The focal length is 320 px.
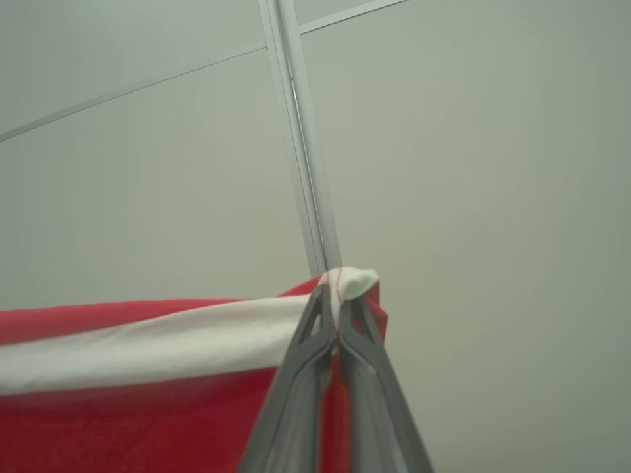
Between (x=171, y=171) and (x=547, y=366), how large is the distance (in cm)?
87.6

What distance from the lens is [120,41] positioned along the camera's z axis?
30.64 inches

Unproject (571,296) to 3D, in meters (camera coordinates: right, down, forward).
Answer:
(0.468, 0.109, 0.557)

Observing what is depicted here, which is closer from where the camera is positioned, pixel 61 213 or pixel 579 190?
pixel 579 190

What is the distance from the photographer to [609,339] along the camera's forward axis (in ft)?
1.757

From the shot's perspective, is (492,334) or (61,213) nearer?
(492,334)

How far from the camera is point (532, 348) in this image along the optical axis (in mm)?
568

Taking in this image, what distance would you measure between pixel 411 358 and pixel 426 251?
216 mm

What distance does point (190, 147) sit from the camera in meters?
0.753

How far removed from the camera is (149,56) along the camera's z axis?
2.496ft

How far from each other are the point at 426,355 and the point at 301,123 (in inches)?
20.99

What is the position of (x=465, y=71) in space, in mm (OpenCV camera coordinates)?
(283, -311, 619)

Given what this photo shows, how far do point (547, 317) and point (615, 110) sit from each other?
1.281ft

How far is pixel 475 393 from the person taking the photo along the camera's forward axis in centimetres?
59.0

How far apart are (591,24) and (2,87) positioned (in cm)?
133.4

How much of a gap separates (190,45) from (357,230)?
54.0cm

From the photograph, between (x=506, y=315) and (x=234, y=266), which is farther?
(x=234, y=266)

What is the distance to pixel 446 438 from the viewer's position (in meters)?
0.599

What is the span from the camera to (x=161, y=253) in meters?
0.765

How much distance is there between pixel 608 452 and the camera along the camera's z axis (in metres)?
0.524

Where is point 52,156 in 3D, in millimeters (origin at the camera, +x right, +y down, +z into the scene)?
(-661, -200, 846)
